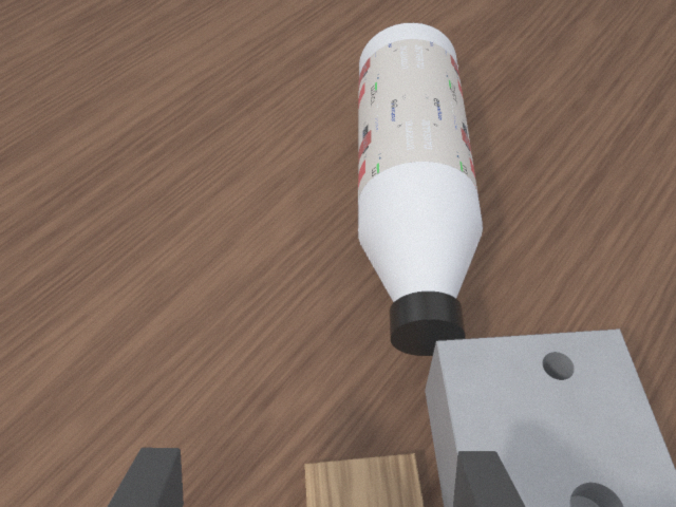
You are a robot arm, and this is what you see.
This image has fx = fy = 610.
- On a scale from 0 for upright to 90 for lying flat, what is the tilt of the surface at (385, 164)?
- 54 degrees
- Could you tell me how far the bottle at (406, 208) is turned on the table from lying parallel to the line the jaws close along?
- 89 degrees
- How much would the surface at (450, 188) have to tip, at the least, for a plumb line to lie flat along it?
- 67 degrees
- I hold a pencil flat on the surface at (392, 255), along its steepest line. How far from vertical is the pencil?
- 38 degrees
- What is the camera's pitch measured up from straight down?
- 37 degrees
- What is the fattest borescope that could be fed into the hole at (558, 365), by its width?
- 1 centimeter
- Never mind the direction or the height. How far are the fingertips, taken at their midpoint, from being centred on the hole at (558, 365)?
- 10 centimeters
